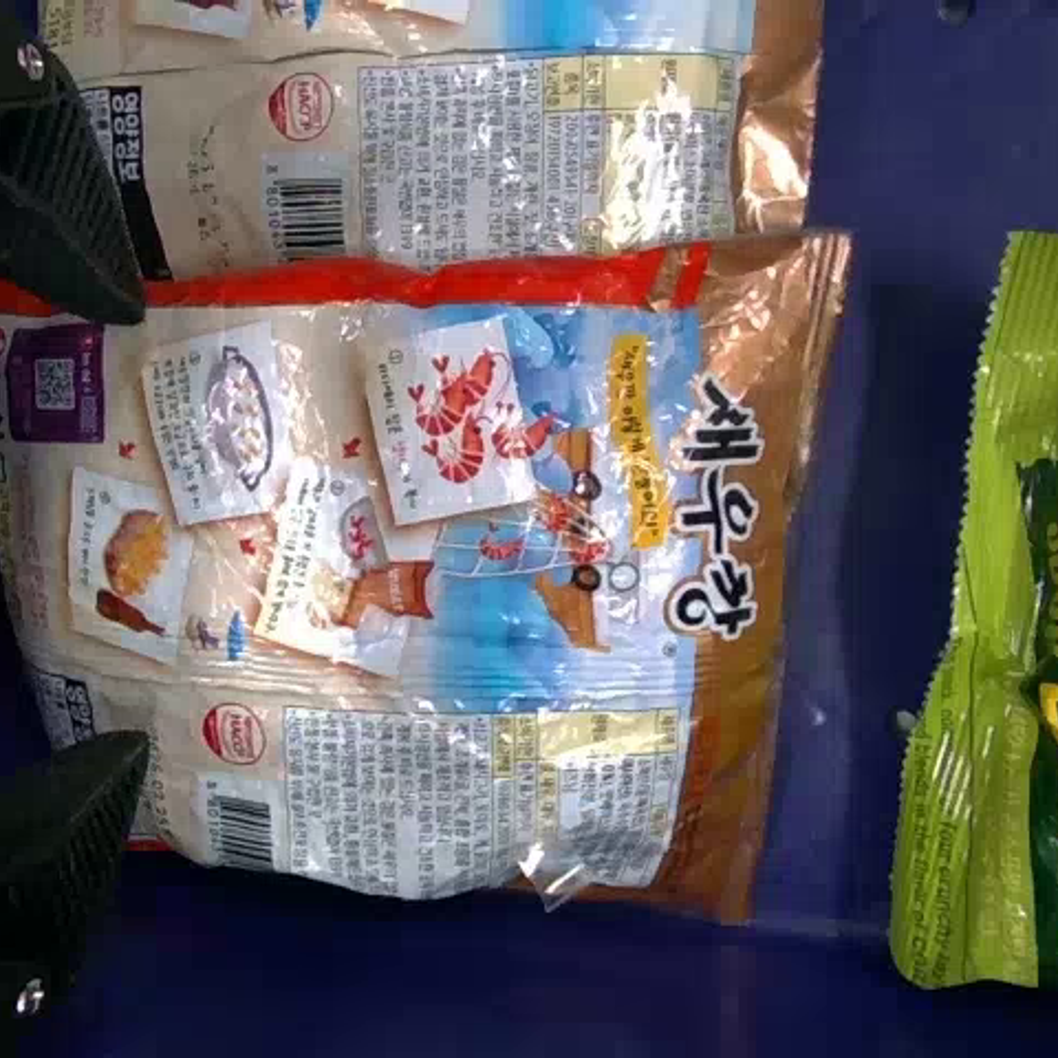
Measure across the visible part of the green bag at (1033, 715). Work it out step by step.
Physical size: about 15.8 cm
Edges: (1033, 232), (1033, 986)
Size in pixels = 986 - 232 = 754 px
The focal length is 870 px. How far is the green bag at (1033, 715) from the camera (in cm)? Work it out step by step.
Distance = focal length * physical size / size in pixels = 870 * 15.8 / 754 = 18.2 cm
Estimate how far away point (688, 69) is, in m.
0.190
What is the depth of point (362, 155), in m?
0.194
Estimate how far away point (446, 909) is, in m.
0.227
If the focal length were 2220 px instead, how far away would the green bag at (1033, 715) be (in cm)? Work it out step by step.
Distance = focal length * physical size / size in pixels = 2220 * 15.8 / 754 = 46.5 cm
